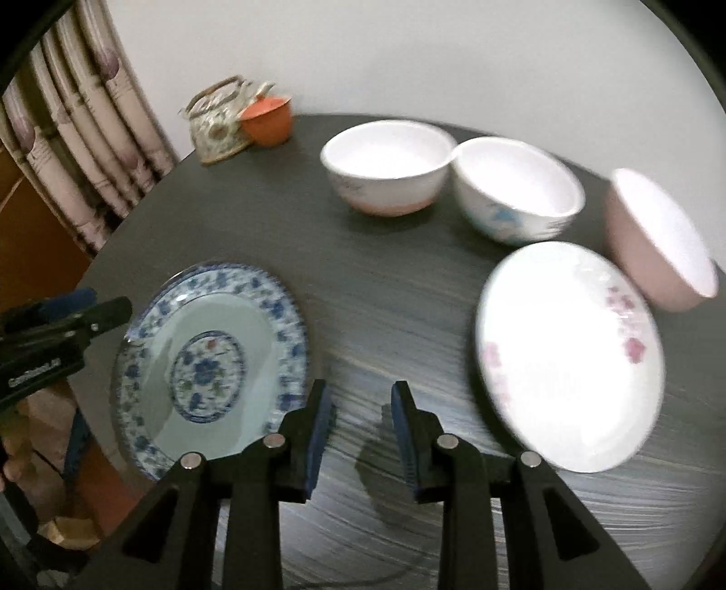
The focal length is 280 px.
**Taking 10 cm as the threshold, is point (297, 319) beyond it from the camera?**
yes

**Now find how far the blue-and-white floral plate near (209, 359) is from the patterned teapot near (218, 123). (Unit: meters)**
0.376 m

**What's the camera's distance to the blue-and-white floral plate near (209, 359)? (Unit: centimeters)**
19.2 cm

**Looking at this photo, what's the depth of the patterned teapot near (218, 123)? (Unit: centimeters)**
32.5 cm

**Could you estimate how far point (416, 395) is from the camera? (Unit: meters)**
0.170 m

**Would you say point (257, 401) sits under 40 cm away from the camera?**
yes

